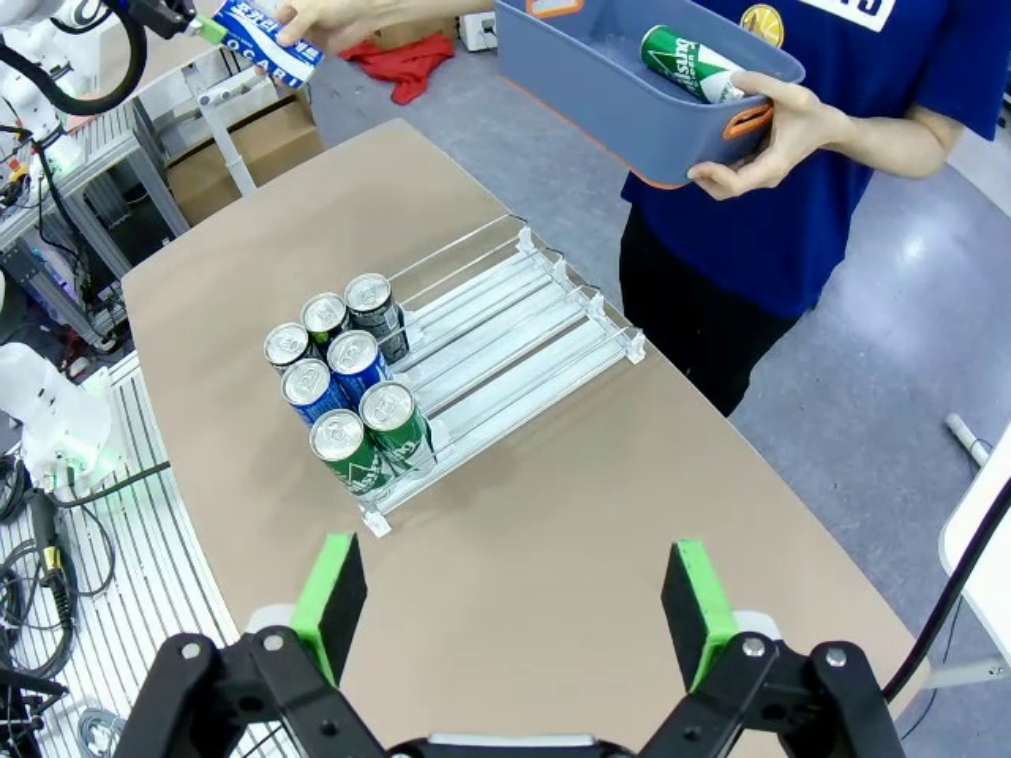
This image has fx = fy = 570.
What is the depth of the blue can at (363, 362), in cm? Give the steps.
True span ~ 4.7 cm
Edge pixels: (337, 377), (380, 354)
Span in the image = sqrt((380 - 337)**2 + (377 - 354)**2) = 49 px
Distance from the camera = focal length * true span / span in the image = 570 * 4.7 / 49 = 54.7 cm
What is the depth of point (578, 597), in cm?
54.6
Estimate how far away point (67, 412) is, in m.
0.737
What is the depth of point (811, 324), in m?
1.757
